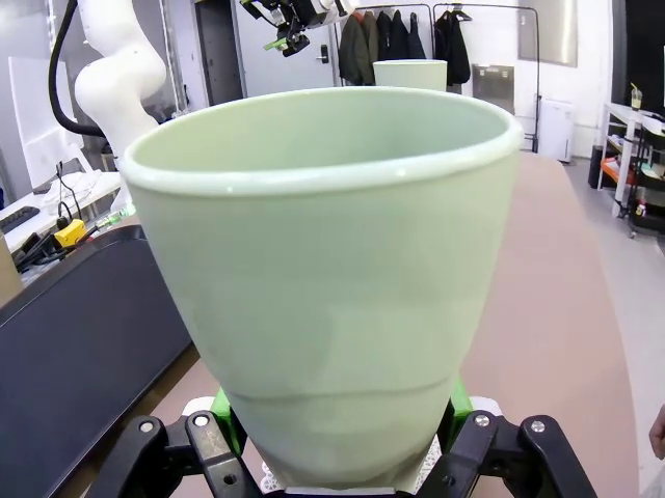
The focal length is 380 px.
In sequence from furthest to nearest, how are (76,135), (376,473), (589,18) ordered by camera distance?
(589,18) → (76,135) → (376,473)

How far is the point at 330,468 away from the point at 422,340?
5.7cm

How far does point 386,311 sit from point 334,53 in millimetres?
3996

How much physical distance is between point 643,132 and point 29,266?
116.06 inches

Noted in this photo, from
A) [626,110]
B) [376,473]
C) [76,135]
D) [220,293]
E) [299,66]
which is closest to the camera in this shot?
[220,293]

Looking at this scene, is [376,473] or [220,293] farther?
[376,473]

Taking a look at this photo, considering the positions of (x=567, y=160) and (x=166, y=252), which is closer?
(x=166, y=252)

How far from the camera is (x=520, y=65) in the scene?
9.474ft

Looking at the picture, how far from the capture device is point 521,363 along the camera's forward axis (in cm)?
21.0

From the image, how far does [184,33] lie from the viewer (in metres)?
3.790

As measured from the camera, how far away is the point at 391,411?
85 mm

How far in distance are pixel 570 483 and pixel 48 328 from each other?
39.2cm

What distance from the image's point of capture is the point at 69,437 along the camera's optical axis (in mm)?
180

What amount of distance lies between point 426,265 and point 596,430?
18.4 centimetres

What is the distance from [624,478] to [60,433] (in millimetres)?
332

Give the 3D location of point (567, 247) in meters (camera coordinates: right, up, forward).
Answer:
(0.222, 0.015, 0.313)

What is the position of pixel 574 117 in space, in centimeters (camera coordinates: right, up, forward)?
(220.8, 134.1, 281.3)

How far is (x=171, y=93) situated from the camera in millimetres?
3065

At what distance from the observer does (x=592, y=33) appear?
2390 millimetres

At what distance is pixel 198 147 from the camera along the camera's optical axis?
101 mm

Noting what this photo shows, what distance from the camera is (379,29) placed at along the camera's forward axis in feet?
9.917

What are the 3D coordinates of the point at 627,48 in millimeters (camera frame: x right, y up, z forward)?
(2706, 1990, 2299)

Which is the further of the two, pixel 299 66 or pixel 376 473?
pixel 299 66
